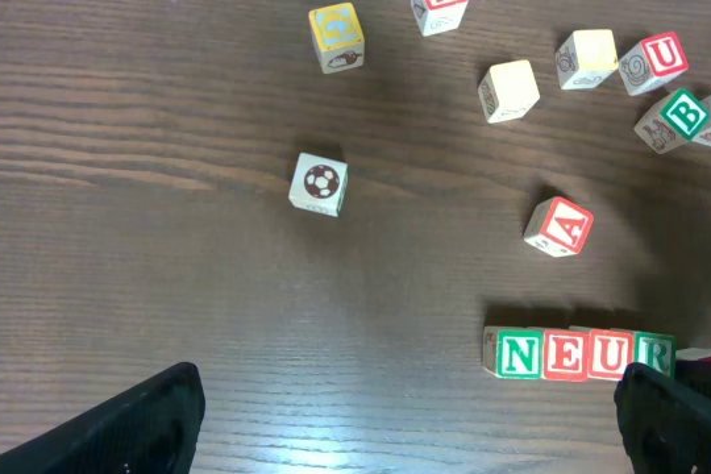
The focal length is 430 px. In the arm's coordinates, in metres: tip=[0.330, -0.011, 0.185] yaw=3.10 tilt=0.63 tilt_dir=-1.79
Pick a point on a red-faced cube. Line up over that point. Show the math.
Red-faced cube: at (556, 235)
Where the gripper would land: (365, 334)
Error right in the image ≈ 0.120 m
Error up in the image ≈ 0.066 m
Image right, in the arm's axes = (cos(yaw), sin(yaw)) = (cos(3.10), sin(3.10)) = (-0.999, 0.042)
Image up, in the arm's axes = (-sin(yaw), cos(yaw)) = (-0.042, -0.999)
Move = error right × image right + error up × image up = 0.120 × (-0.999, 0.042) + 0.066 × (-0.042, -0.999) = (-0.123, -0.061) m
Target = tip + move = (0.330, -0.011) + (-0.123, -0.061) = (0.207, -0.072) m
Distance to move = √((-0.123)² + (-0.061)²) = 0.137 m
Already lined up (within 0.02 m)? 0.137 ≥ 0.02, so no
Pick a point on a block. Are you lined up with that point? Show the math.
Block: at (333, 20)
Where the gripper would land: (365, 334)
Error right in the image ≈ -0.027 m
Error up in the image ≈ 0.202 m
Image right, in the arm's axes = (cos(yaw), sin(yaw)) = (cos(3.10), sin(3.10)) = (-0.999, 0.042)
Image up, in the arm's axes = (-sin(yaw), cos(yaw)) = (-0.042, -0.999)
Move = error right × image right + error up × image up = -0.027 × (-0.999, 0.042) + 0.202 × (-0.042, -0.999) = (0.018, -0.203) m
Target = tip + move = (0.330, -0.011) + (0.018, -0.203) = (0.348, -0.214) m
Distance to move = √(0.018² + (-0.203)²) = 0.204 m
Lined up (within 0.02 m)? 0.204 ≥ 0.02, so no
